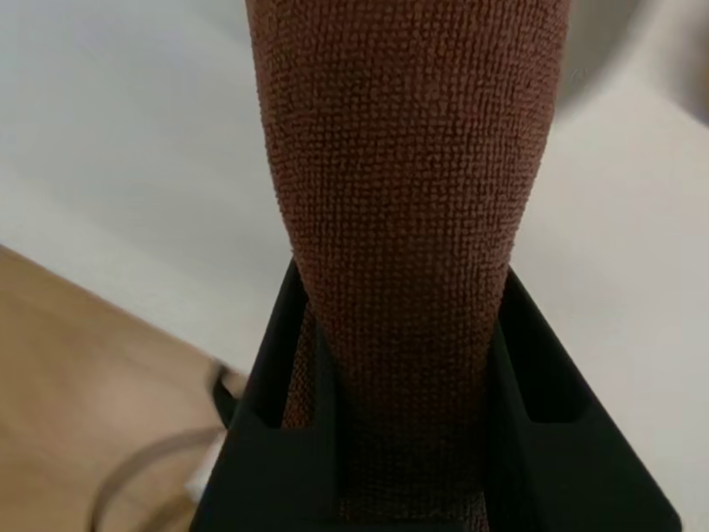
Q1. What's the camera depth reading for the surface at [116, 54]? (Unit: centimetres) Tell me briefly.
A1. Looking through the camera, the surface at [116, 54] is about 23.5 centimetres away.

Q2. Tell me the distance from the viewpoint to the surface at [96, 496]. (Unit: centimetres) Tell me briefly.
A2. The camera sees the surface at [96, 496] at a depth of 138.7 centimetres.

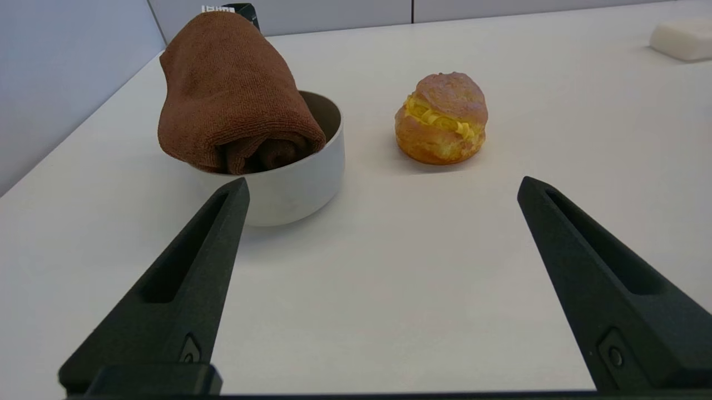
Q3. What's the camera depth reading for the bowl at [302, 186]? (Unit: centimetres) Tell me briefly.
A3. Looking through the camera, the bowl at [302, 186] is about 22.4 centimetres away.

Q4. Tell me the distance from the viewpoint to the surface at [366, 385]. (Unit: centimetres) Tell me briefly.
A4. The camera sees the surface at [366, 385] at a depth of 16.7 centimetres.

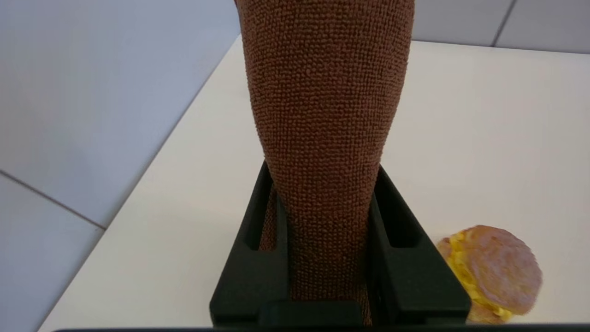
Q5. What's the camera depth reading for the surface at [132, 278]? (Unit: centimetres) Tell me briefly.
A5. Looking through the camera, the surface at [132, 278] is about 31.1 centimetres away.

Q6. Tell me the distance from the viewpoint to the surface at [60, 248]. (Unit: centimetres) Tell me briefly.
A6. The camera sees the surface at [60, 248] at a depth of 30.6 centimetres.

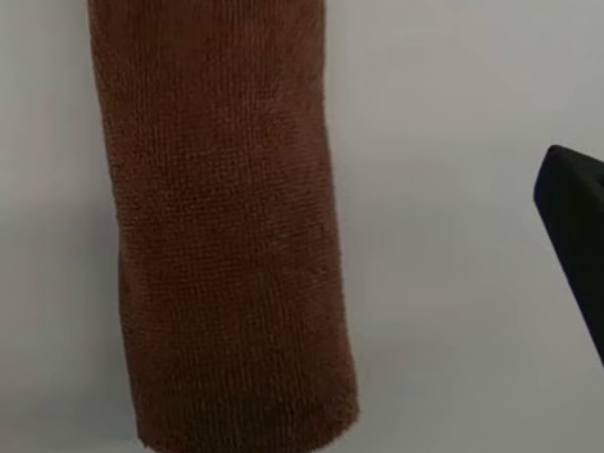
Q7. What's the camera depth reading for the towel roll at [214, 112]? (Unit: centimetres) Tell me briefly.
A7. Looking through the camera, the towel roll at [214, 112] is about 19.5 centimetres away.

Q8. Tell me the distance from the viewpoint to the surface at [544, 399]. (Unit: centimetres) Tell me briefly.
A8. The camera sees the surface at [544, 399] at a depth of 25.9 centimetres.

